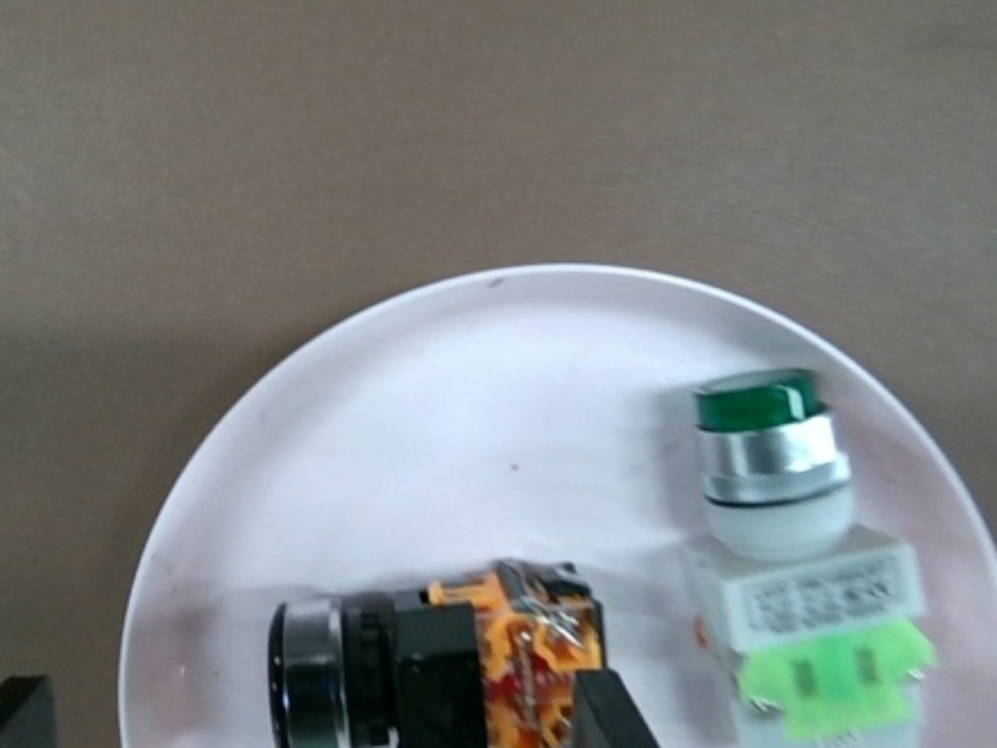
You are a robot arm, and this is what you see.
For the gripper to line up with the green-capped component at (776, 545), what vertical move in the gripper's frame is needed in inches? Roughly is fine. 1 in up in the wrist view.
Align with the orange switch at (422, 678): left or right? Right, as far as I can tell.
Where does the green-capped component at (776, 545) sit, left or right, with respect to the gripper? Right, I think.
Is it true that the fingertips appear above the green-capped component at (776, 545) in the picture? No.
